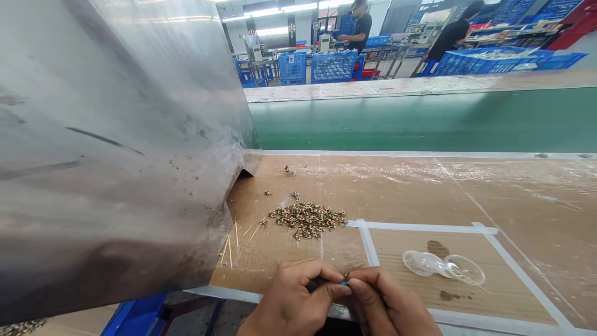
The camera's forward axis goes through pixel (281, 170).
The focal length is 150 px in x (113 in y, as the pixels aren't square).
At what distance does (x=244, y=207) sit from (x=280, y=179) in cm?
12.1

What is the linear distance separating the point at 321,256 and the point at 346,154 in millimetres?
331

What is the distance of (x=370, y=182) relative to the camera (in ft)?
1.121

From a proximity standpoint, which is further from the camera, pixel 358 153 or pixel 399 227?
pixel 358 153

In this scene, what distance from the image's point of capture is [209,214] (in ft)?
0.722

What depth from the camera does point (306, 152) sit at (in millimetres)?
442

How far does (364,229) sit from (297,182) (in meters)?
0.179

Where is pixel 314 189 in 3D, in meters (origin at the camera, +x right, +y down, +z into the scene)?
(0.076, 0.057, 0.342)

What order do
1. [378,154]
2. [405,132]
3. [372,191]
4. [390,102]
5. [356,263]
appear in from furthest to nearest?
1. [390,102]
2. [405,132]
3. [378,154]
4. [372,191]
5. [356,263]

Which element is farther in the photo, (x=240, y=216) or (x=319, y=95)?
(x=319, y=95)

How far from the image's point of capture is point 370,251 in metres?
0.241

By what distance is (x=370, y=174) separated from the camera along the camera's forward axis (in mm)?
359

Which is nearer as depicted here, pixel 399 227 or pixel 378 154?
pixel 399 227

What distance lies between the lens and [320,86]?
36.53 inches

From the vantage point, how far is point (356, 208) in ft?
0.977

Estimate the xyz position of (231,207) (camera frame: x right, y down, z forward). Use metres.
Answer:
(-0.112, 0.106, 0.330)

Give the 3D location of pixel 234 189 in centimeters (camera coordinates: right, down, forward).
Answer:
(-11.5, 5.9, 36.6)

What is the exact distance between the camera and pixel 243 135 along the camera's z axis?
1.001 feet

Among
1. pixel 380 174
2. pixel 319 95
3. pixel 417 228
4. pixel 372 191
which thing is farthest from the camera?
pixel 319 95

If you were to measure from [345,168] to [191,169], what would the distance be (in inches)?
13.22

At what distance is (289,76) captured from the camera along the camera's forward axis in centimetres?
204.4

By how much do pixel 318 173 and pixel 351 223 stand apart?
16.1cm

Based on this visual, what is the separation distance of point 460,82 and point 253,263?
1.288 metres
